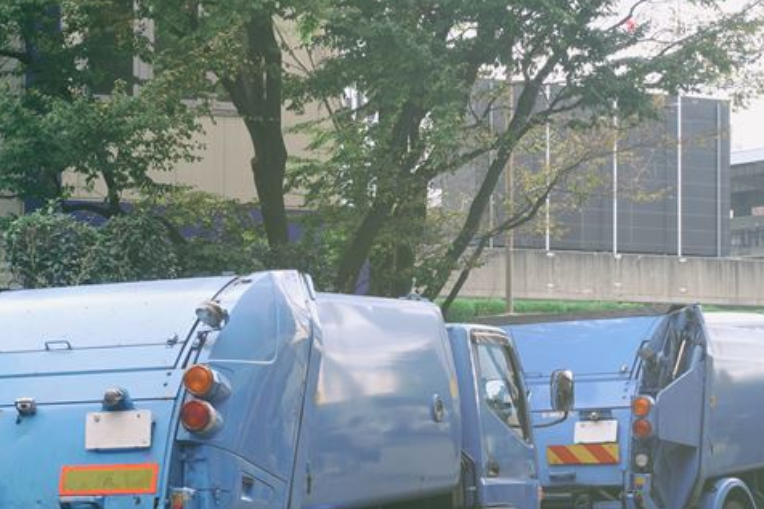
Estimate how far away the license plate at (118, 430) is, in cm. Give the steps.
Edges: (84, 431), (152, 428)
Physical size: about 30.7 cm
Size in the image = sqrt((152 - 84)^2 + (431 - 428)^2) = 68 px
Focal length: about 2240 px
Depth = focal length * physical size / size in the image = 2240 * 30.7 / 68 = 1011.3 cm
